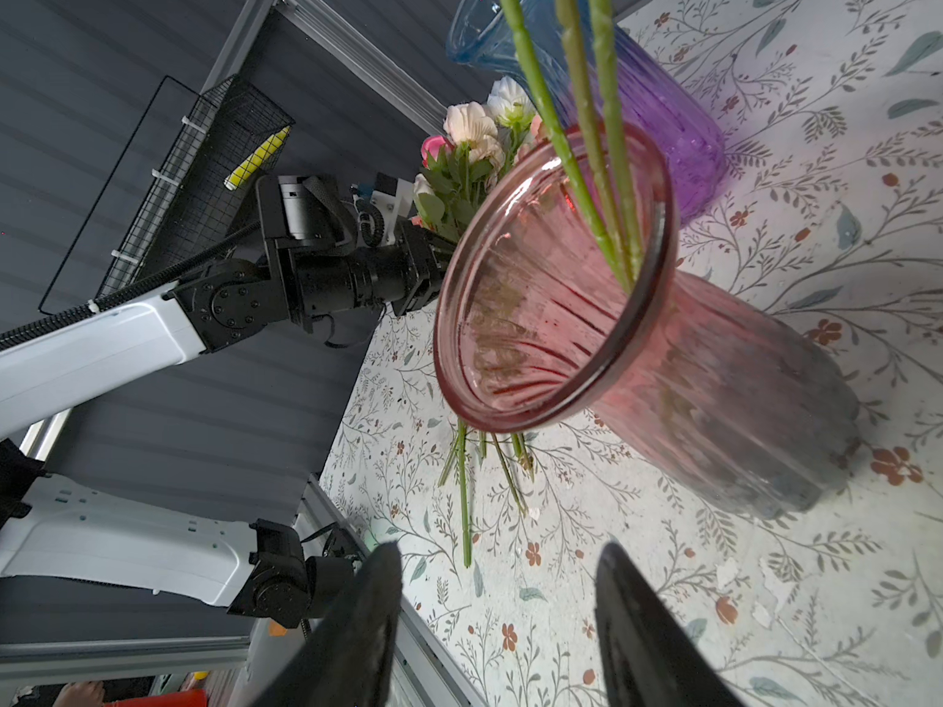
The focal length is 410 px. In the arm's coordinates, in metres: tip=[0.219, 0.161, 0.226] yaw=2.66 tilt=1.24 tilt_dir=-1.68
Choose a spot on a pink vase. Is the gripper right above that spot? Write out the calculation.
Pink vase: pixel (726, 380)
Going straight down, the gripper lands at: (788, 602)
Gap right in the image ~ 0.038 m, ignoring height (the point only appears left of the landing spot because of the viewpoint)
Gap up in the image ~ 0.061 m
Image right, in the arm's axes = (cos(yaw), sin(yaw)) = (cos(2.66), sin(2.66)) = (-0.886, 0.463)
Image up, in the arm's axes = (-sin(yaw), cos(yaw)) = (-0.463, -0.886)
Move = gap right * image right + gap up * image up = 0.038 * (-0.886, 0.463) + 0.061 * (-0.463, -0.886) = (-0.062, -0.036) m
Goal = tip + move = (0.219, 0.161) + (-0.062, -0.036) = (0.157, 0.125) m
Distance to move = sqrt((-0.062)**2 + (-0.036)**2) = 0.072 m
Lined up (within 0.02 m)? 0.072 >= 0.02, so no
